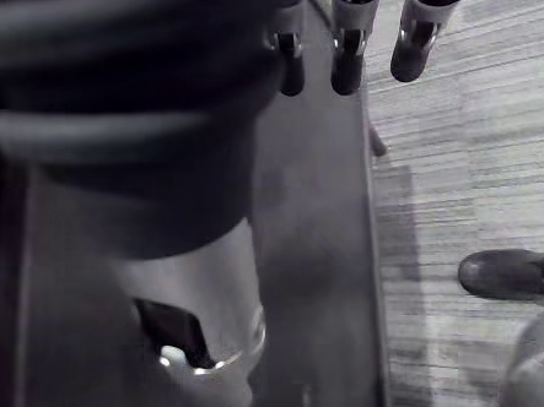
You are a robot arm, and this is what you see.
What's the camera's distance to the spot at x=453, y=392? [inches] -> roughly 23.4 inches
Checking: how far is the spot at x=205, y=223 from my camera right now? [inches] -> roughly 3.1 inches
As seen in the photo, which lies farther from the camera: the spot at x=28, y=402 or the spot at x=461, y=107? -> the spot at x=461, y=107
Of the spot at x=69, y=249 and the spot at x=510, y=197, which one is farther from the camera? -> the spot at x=510, y=197
the depth at the spot at x=464, y=348? [inches] -> roughly 23.4 inches
Let me check the distance from the spot at x=461, y=107 to the spot at x=28, y=402. [inches] -> roughly 28.1 inches
